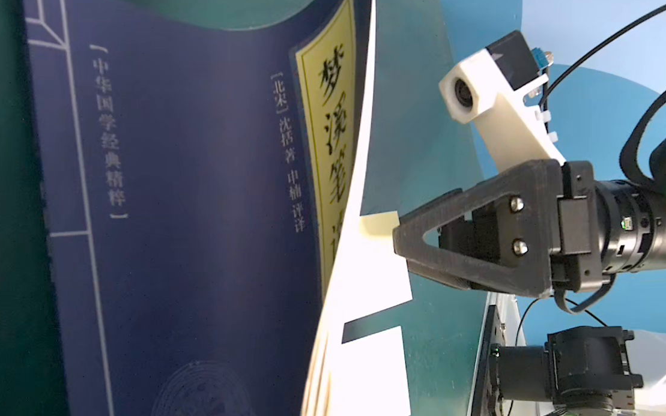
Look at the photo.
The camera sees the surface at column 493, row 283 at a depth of 8 inches.
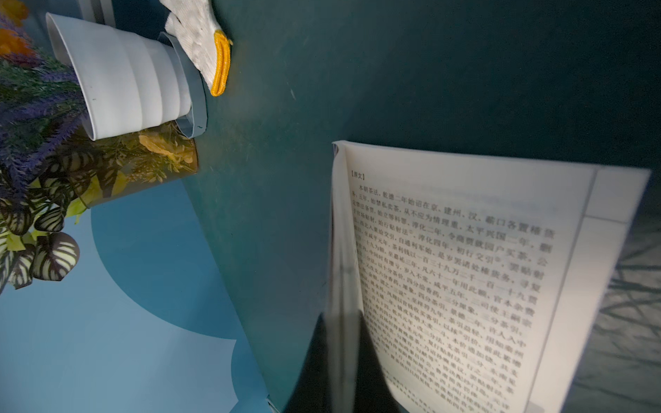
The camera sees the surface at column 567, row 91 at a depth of 3 inches.
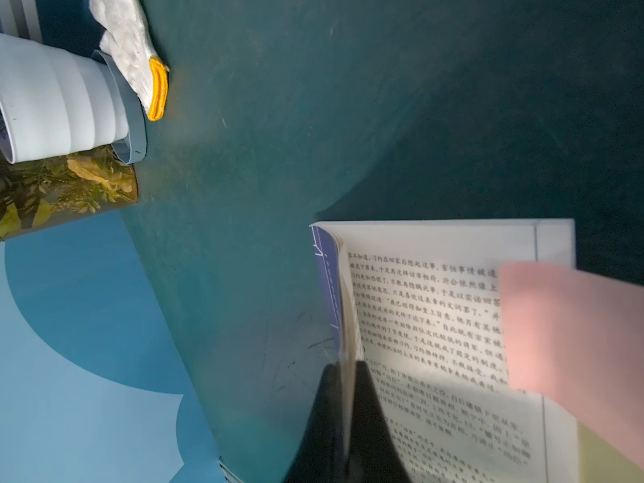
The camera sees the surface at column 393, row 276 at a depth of 6 inches.
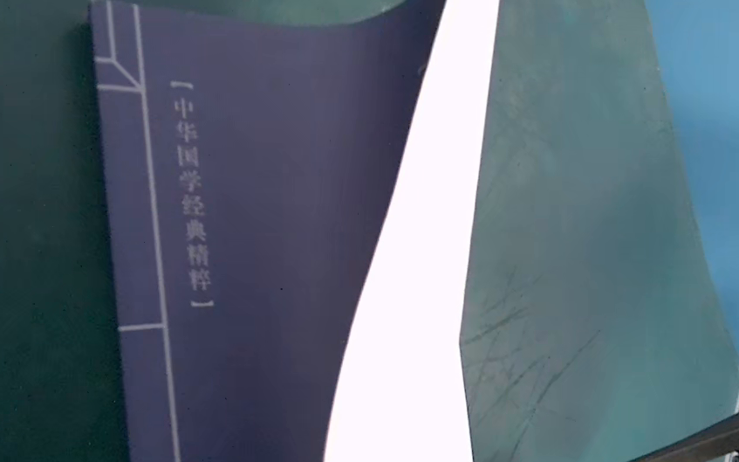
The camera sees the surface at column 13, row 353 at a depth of 4 inches.
